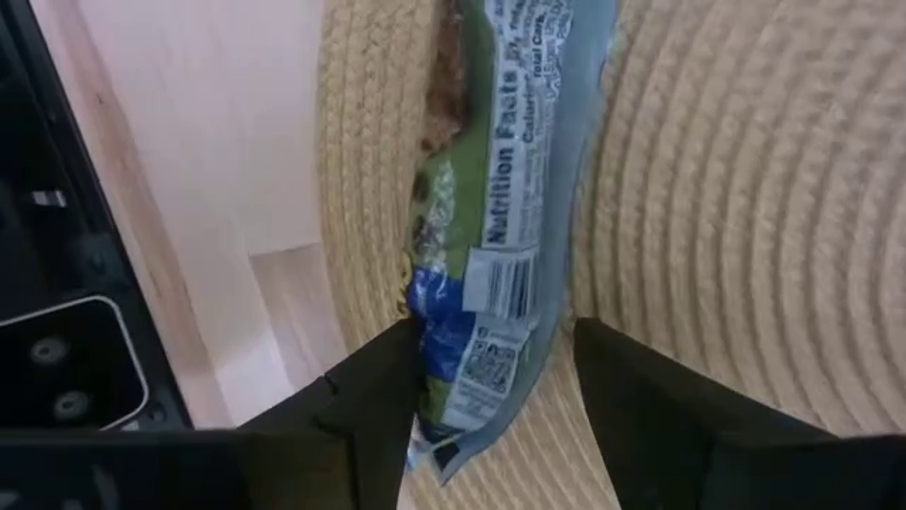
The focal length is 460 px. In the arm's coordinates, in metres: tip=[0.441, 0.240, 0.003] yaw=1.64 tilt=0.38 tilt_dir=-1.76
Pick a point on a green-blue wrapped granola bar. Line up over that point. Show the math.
Green-blue wrapped granola bar: at (489, 199)
Spot straight below the gripper: (499, 335)
Gap right in the image ≈ 0.001 m
Gap up in the image ≈ 0.034 m
Image right, in the arm's axes = (cos(yaw), sin(yaw)) = (cos(1.64), sin(1.64)) = (-0.069, 0.998)
Image up, in the arm's axes = (-sin(yaw), cos(yaw)) = (-0.998, -0.069)
Move = gap right * image right + gap up * image up = 0.001 * (-0.069, 0.998) + 0.034 * (-0.998, -0.069) = (-0.034, -0.001) m
New position = tip + move = (0.441, 0.240) + (-0.034, -0.001) = (0.407, 0.239) m
Length of the move = sqrt((-0.034)^2 + (-0.001)^2) = 0.034 m
Lined up before the move (within 0.02 m)? 0.034 >= 0.02, so no
